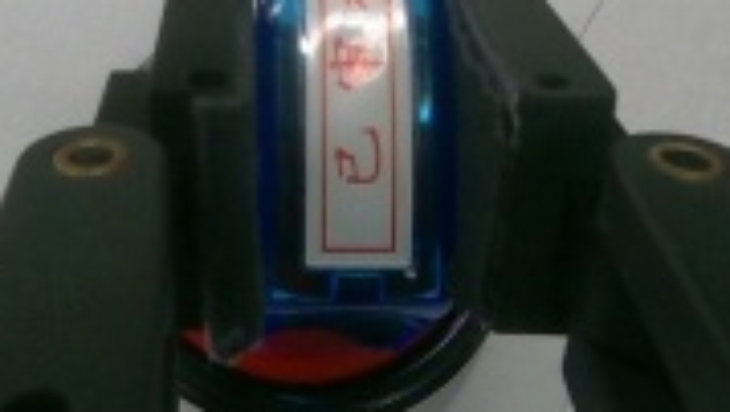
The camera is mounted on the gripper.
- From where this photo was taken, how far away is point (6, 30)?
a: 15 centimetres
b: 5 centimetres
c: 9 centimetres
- a: 15 centimetres
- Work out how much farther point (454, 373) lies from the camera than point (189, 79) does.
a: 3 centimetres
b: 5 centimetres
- b: 5 centimetres
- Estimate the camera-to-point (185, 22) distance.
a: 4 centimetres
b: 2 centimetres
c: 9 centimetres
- c: 9 centimetres
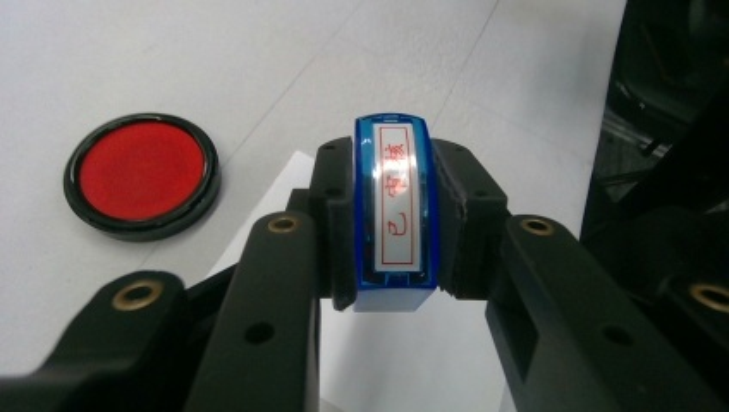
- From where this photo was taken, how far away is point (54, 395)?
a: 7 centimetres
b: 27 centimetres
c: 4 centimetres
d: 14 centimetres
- c: 4 centimetres
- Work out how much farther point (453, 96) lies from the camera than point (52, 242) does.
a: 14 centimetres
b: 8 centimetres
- b: 8 centimetres
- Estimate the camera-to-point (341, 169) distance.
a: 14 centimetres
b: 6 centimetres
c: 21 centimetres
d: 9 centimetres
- d: 9 centimetres
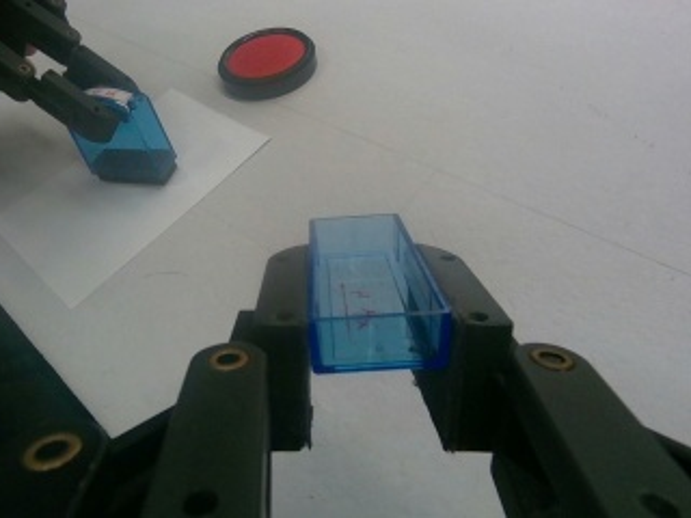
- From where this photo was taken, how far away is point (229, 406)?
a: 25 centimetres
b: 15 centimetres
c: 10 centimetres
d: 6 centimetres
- d: 6 centimetres
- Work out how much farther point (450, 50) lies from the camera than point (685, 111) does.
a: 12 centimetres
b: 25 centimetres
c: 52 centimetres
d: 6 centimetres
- d: 6 centimetres
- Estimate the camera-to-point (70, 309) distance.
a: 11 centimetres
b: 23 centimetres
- b: 23 centimetres
